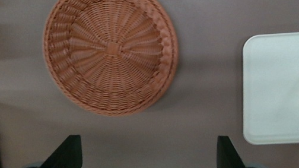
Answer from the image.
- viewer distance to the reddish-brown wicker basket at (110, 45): 52.4cm
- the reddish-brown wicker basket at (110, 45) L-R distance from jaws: left by 11.7cm
